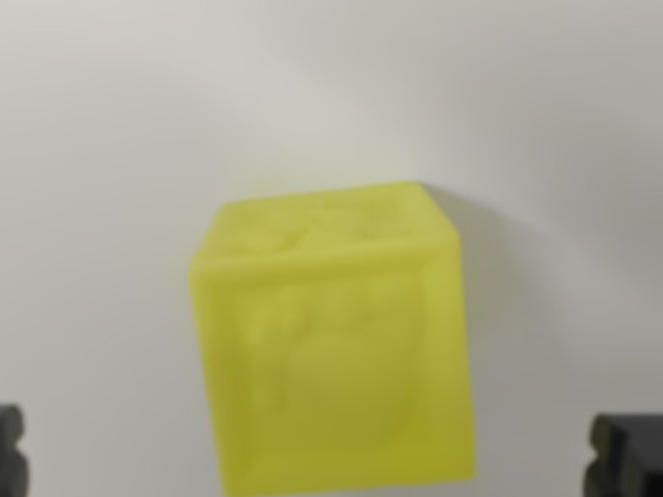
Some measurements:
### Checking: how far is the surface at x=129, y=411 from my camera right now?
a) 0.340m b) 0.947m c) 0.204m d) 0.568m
c

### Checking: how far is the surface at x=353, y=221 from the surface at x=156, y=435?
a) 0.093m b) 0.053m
a

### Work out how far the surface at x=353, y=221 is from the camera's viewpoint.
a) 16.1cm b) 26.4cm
a

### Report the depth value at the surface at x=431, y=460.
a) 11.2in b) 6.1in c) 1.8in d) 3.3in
b

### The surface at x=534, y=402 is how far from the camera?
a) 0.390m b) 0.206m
b

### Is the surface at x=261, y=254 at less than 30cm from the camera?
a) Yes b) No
a

